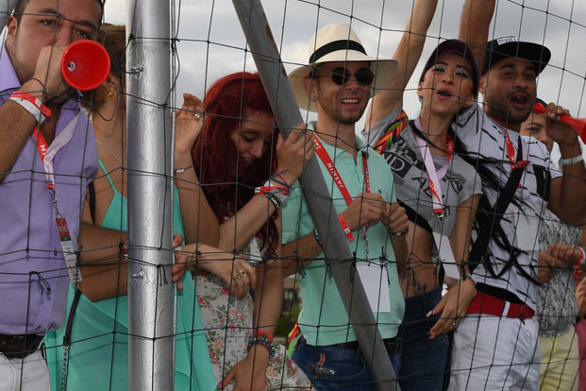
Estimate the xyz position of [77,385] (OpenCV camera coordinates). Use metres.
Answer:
(-0.55, 0.49, 2.46)

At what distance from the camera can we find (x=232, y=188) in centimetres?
275

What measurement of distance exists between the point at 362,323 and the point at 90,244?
787 millimetres

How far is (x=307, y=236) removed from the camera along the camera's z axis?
9.28ft

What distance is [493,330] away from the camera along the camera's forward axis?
10.7 ft

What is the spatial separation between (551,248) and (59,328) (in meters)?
2.01

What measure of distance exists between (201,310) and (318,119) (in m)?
0.79

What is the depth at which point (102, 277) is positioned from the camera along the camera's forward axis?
8.02 ft

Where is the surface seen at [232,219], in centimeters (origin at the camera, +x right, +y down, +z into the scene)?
(-16, 6, 258)

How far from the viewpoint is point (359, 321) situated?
2.68m

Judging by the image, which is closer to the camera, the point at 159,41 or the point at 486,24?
the point at 159,41

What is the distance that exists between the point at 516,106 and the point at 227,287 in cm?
151

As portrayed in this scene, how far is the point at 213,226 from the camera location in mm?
2569

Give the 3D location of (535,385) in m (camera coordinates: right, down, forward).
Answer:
(0.81, 0.64, 3.34)

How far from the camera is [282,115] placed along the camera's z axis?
2.48 meters

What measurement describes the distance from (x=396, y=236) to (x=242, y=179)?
564 millimetres

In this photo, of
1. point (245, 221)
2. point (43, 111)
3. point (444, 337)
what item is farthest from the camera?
point (444, 337)

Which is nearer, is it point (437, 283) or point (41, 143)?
point (41, 143)

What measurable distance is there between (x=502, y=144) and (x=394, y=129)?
1.58ft

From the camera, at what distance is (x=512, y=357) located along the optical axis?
327cm

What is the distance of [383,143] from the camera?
3228 millimetres

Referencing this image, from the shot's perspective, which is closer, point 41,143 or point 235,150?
point 41,143

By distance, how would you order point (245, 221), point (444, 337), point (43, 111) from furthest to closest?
point (444, 337) → point (245, 221) → point (43, 111)
